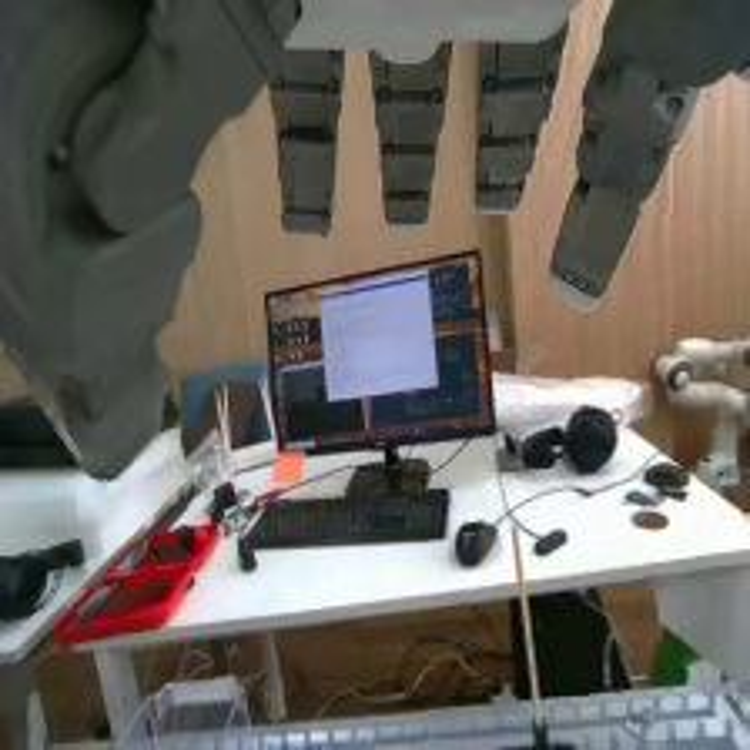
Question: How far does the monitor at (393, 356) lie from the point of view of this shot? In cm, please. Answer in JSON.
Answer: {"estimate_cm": 107.6}

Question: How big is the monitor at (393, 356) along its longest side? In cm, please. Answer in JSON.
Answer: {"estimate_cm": 51.8}

